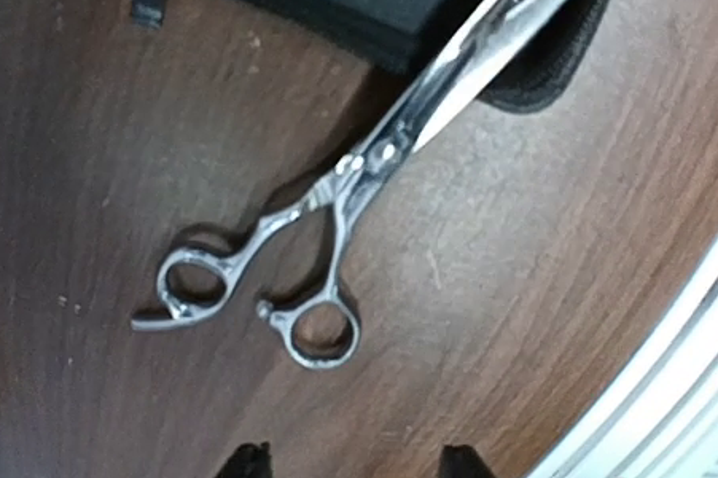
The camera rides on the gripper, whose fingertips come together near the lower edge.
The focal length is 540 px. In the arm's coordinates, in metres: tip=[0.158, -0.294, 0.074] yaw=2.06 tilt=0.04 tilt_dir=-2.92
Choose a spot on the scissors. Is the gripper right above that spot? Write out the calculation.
Scissors: at (507, 18)
Where the gripper would land: (353, 282)
Gap right in the image ~ 0.034 m
Gap up in the image ~ 0.077 m
Image right, in the arm's axes = (cos(yaw), sin(yaw)) = (cos(2.06), sin(2.06)) = (-0.470, 0.883)
Image up, in the arm's axes = (-sin(yaw), cos(yaw)) = (-0.883, -0.470)
Move = gap right * image right + gap up * image up = 0.034 * (-0.470, 0.883) + 0.077 * (-0.883, -0.470) = (-0.084, -0.006) m
Goal = tip + move = (0.158, -0.294) + (-0.084, -0.006) = (0.074, -0.300) m
Distance to move = sqrt((-0.084)**2 + (-0.006)**2) = 0.084 m
Lined up (within 0.02 m)? 0.084 >= 0.02, so no
